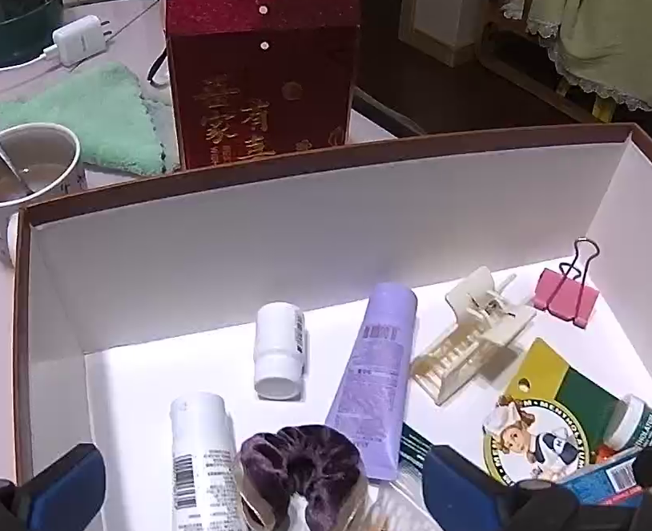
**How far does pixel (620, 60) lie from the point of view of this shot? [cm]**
164.4 centimeters

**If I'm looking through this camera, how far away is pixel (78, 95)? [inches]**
18.7 inches

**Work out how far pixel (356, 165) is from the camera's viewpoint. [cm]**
28.5 centimeters

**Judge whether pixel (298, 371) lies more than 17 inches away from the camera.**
No

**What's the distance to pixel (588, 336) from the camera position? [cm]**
36.0 centimeters

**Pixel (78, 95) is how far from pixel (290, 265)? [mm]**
289 millimeters

